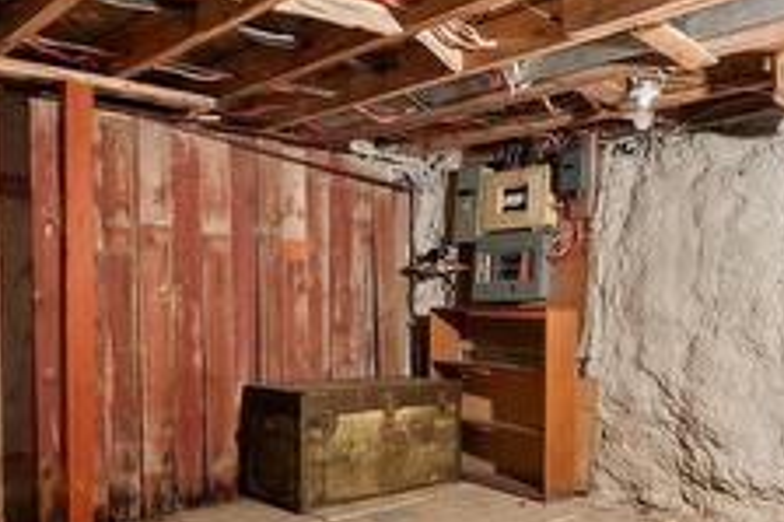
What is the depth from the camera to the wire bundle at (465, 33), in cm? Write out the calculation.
Edges: (434, 25), (495, 49)
Real span parallel to the image plane: about 23.4 cm
Span in pixels = sqrt((495 - 434)^2 + (49 - 25)^2) = 66 px
Focal length: about 760 px
Distance from the camera = focal length * real span / span in pixels = 760 * 23.4 / 66 = 269.5 cm
